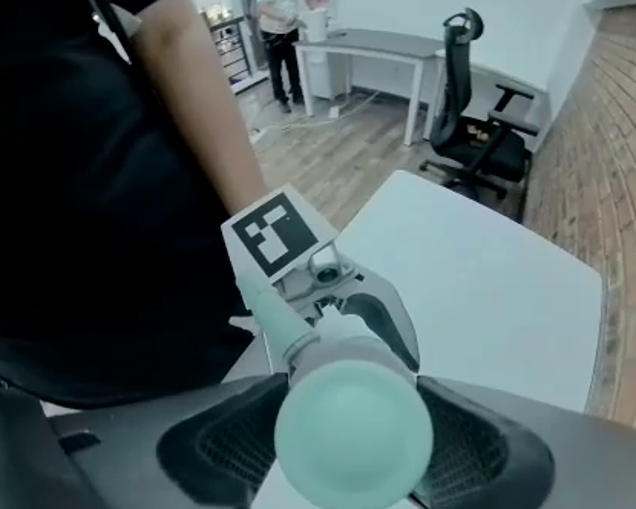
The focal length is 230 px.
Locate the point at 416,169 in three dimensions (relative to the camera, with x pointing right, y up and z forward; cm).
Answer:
(75.5, 68.2, 165.9)

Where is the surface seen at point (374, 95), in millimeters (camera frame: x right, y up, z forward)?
(622, 1912, 2420)

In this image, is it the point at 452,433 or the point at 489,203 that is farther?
the point at 489,203

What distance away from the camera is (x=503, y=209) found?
1275 millimetres

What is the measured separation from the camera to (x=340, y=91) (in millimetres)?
2443

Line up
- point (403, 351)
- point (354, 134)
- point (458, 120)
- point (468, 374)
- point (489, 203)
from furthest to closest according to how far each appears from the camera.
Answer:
point (354, 134) → point (489, 203) → point (458, 120) → point (468, 374) → point (403, 351)

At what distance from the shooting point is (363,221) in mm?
492

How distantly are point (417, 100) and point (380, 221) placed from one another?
5.220 ft

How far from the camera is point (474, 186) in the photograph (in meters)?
1.322

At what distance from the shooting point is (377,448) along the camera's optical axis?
5.6cm

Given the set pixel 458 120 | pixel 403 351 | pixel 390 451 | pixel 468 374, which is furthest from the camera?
pixel 458 120

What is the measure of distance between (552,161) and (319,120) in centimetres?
211.1

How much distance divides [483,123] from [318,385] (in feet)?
5.706

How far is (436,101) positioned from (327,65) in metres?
1.281

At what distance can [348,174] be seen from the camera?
68.59 inches

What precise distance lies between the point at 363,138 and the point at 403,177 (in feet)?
5.513

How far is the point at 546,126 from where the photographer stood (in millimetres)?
1229

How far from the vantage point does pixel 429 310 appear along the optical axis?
36.7cm

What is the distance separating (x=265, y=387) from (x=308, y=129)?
249.4cm

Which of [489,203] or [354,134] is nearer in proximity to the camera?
[489,203]

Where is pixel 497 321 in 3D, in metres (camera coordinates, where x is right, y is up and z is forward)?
(0.318, -0.119, 0.328)

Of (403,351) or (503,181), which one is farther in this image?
(503,181)

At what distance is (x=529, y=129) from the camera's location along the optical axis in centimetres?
67.1
